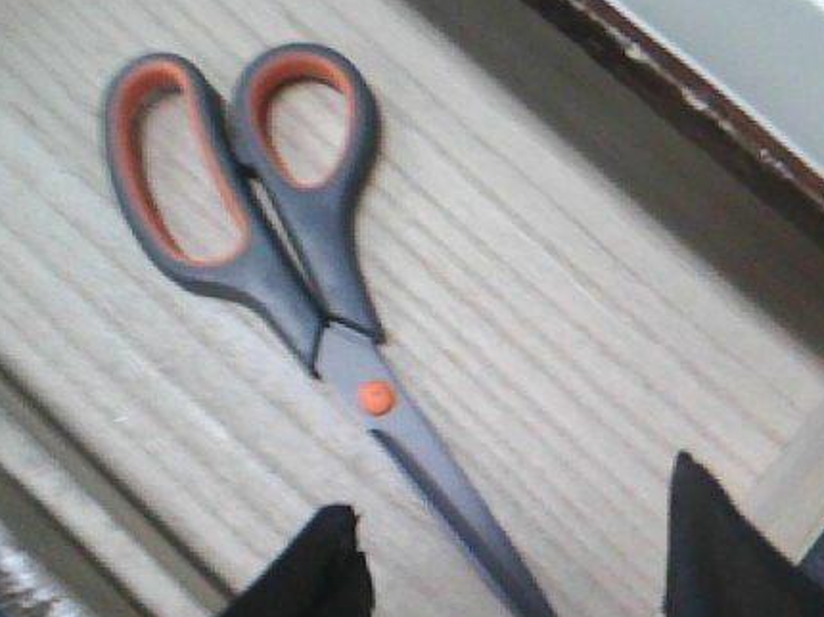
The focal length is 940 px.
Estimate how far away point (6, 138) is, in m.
0.270
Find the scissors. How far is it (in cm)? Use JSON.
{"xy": [322, 313], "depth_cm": 25.5}
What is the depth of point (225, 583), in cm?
23.3
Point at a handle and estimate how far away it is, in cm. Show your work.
Position in the image: (253, 274)
Edge pixels: (148, 252), (255, 201)
Span in the image = √((255 - 148)² + (252 - 201)²) = 119 px
Real span ≈ 3.1 cm
Distance = focal length × real span / span in the image = 940 × 3.1 / 119 = 24.5 cm
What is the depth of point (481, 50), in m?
0.290
